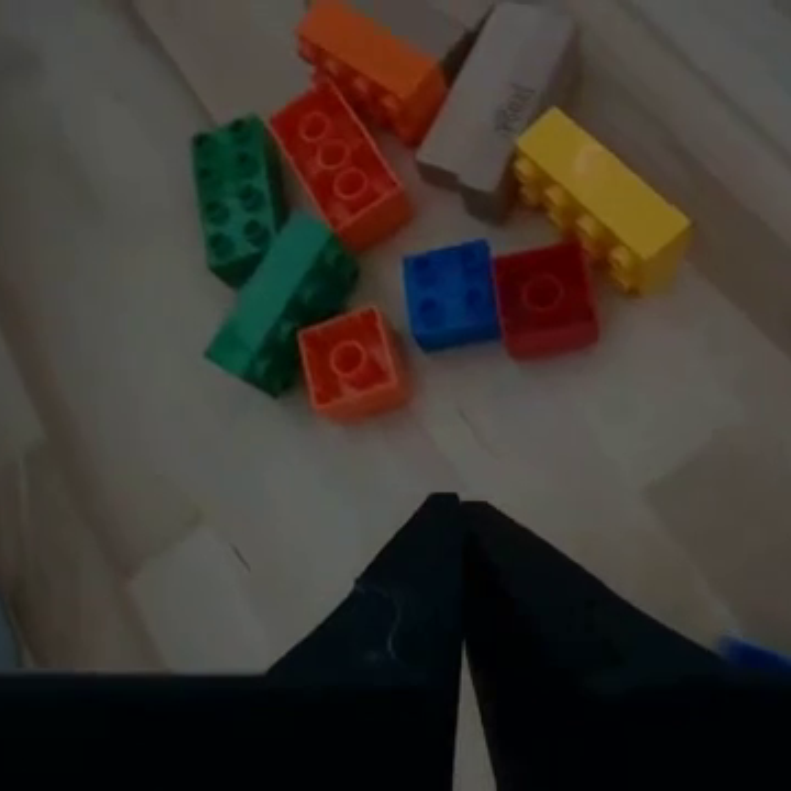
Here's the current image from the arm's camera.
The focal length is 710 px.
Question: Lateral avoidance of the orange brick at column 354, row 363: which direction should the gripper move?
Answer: right

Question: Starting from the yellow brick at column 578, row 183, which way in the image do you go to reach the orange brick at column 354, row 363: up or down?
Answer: down

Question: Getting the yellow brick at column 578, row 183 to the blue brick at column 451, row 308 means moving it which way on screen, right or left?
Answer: left

